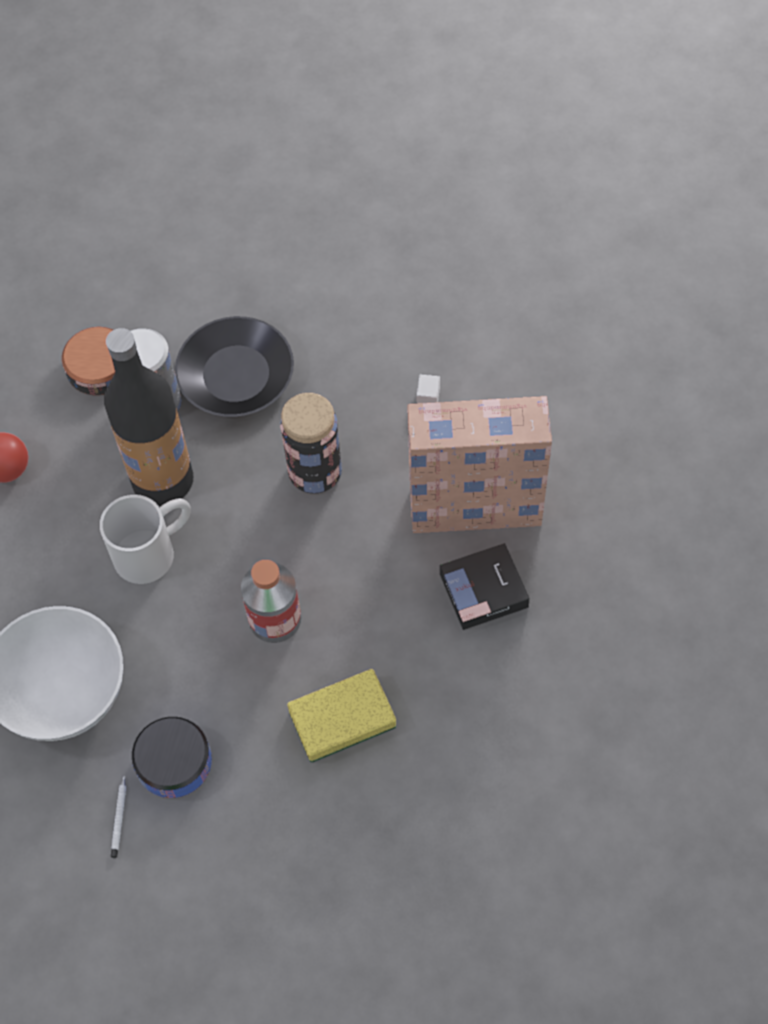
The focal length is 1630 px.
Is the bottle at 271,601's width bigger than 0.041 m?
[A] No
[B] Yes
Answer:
B
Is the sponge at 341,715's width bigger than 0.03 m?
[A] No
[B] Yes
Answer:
B
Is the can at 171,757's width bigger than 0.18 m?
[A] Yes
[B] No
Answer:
B
